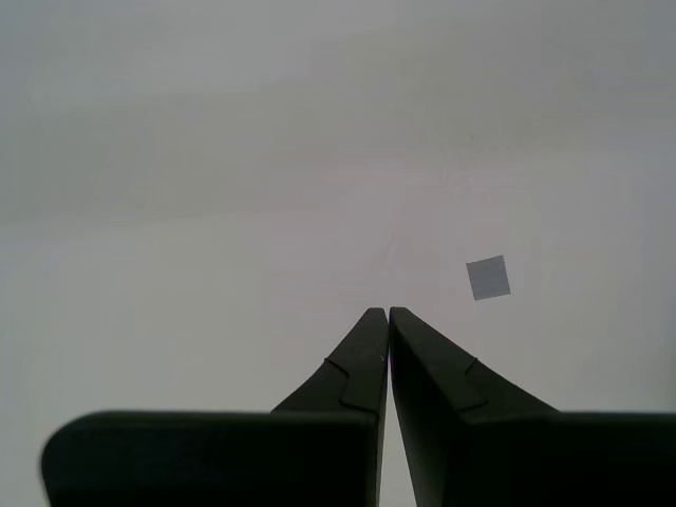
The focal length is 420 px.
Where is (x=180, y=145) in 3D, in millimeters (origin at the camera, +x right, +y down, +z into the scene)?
(-102, -69, 253)

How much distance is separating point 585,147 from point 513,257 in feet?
0.269

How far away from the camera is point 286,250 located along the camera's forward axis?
24.7 cm

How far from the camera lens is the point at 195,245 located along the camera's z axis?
0.247 m

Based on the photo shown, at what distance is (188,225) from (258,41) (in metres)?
0.123

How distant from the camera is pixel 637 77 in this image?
254 mm

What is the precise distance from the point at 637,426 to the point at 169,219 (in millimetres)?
254

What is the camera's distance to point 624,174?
0.817 ft

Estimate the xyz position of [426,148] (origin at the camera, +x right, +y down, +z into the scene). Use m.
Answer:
(0.048, -0.066, 0.251)

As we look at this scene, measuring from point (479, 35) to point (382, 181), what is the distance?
4.38 inches

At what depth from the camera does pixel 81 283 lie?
24.4 cm

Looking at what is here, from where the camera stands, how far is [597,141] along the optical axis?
25.1 centimetres

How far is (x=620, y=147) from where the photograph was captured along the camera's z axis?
0.822 feet

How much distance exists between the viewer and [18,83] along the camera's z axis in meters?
0.255

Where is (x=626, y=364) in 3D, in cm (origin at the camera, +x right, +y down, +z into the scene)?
(16.4, 6.3, 24.0)

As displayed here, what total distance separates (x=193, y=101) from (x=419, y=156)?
14.3 centimetres

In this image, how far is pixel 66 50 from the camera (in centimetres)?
25.8

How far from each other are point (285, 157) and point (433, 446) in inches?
8.35
